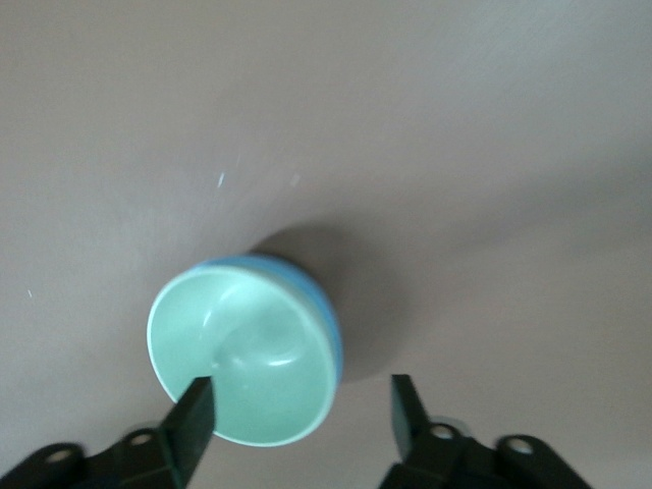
1. Locate the green bowl with one point.
<246, 357>
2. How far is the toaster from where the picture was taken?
No toaster in view, so I can't say.
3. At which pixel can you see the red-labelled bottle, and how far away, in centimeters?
I can't answer that: there isn't a red-labelled bottle in the photo.
4. camera to the spot at pixel <418, 334> distance pls
around 29.5 cm
5. From the camera's point of view, is the spot at pixel <52, 330> or the spot at pixel <247, 180> farther away?
the spot at pixel <52, 330>
